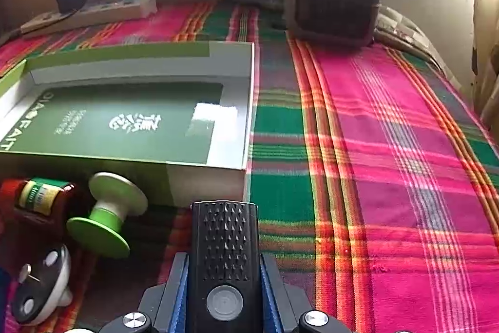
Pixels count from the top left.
Question: Viewed in portrait after a clockwise quarter-turn, does the green spool lie toward the bottom or top?
[A] top
[B] bottom
Answer: [A] top

Question: Of the two upright gridlines in a rule-of-thirds overlay, which one, right or left, is closer to the green spool?
[A] left
[B] right
Answer: [A] left

Question: Which piece, left or right, would the round button at 224,303 land in if the picture were sliced top to bottom at a point between the round button at 224,303 and the brown bottle at 43,199?
[A] left
[B] right
Answer: [B] right

Question: Looking at a transparency of this image from the side where it reads correctly, is the open green box at 125,123 to the right or left?
[A] left
[B] right
Answer: [A] left

Question: For someone facing the lens head-on, which arm, right or left, could reach the open green box at 125,123 without crossing their body?
[A] left
[B] right
Answer: [B] right

Question: If this image had been mistakenly mirrored left-to-right, on which side of the brown bottle at 43,199 would the round button at 224,303 appear, left or right?
[A] left
[B] right
Answer: [A] left

